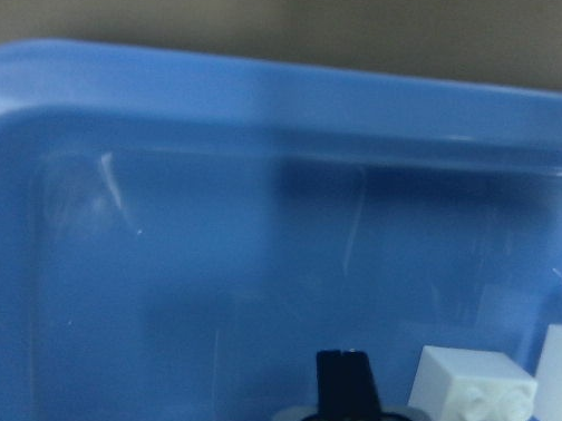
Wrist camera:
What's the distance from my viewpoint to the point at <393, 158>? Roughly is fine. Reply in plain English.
The point at <393, 158> is at a depth of 15 cm.
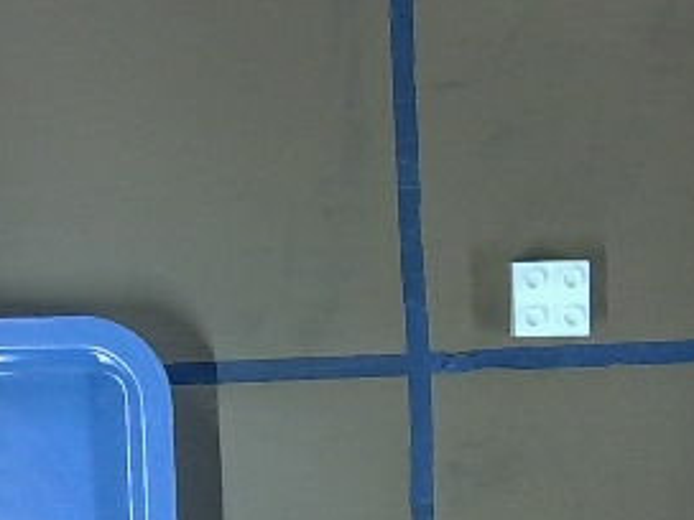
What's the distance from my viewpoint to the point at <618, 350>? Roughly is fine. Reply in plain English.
The point at <618, 350> is at a depth of 51 cm.
